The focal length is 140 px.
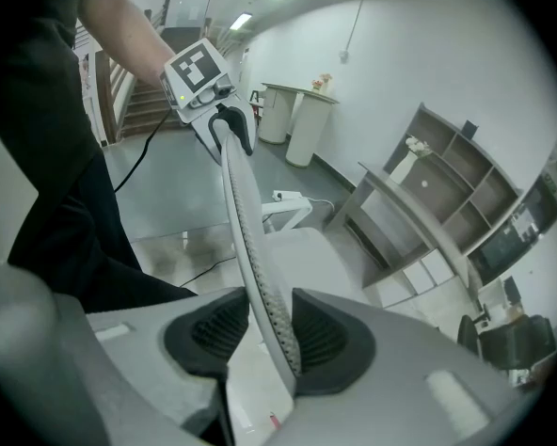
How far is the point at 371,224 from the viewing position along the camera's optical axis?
3.779 feet

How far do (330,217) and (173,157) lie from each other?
67.81 inches

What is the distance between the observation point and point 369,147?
1151 mm

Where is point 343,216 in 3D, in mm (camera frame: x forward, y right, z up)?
(1311, 634, 57)

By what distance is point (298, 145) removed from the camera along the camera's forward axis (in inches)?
55.06

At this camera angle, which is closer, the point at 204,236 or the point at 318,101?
the point at 204,236

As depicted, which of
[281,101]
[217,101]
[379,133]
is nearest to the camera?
[217,101]

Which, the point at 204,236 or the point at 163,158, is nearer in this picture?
the point at 204,236

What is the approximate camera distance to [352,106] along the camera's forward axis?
113.6 centimetres

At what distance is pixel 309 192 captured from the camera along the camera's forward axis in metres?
1.259

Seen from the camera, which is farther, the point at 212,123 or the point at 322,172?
the point at 322,172

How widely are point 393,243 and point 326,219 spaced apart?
0.666 metres

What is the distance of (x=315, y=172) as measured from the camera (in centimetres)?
155.7

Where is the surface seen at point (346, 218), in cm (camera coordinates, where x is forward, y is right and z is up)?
(141.7, 71.7, 4.2)

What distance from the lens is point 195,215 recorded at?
0.810m

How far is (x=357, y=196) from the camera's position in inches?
42.47

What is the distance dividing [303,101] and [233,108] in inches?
54.47

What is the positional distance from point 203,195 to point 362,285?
148.2cm

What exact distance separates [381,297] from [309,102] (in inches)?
71.16

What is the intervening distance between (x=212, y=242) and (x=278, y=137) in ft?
5.654

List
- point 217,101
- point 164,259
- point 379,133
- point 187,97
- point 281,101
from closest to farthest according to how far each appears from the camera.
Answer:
point 187,97, point 217,101, point 164,259, point 379,133, point 281,101

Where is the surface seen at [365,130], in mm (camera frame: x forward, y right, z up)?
(1124, 867, 902)

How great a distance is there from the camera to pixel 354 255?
1.290m
